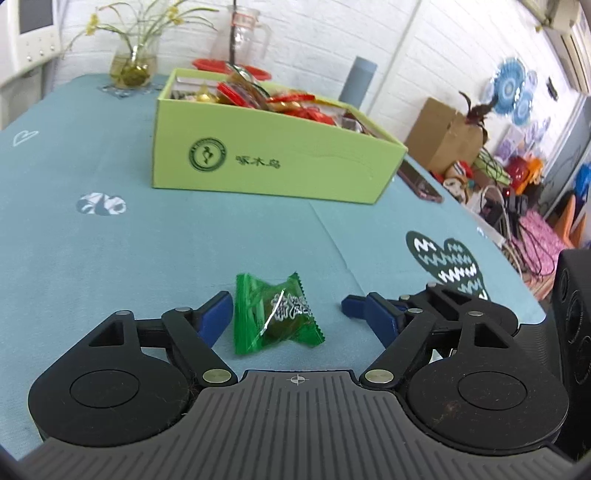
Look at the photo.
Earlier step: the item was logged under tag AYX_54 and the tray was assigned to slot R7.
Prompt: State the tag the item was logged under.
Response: AYX_54

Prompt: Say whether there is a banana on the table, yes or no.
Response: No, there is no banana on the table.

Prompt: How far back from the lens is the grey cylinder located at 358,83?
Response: About 23.4 in

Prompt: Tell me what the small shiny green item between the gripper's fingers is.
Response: It is a sweet in a green wrapper.

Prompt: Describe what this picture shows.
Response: A black robot gripper with blue-tipped fingers is over a blue-green table, with a green-wrapped sweet between its fingers and a light green box of wrapped sweets behind it.

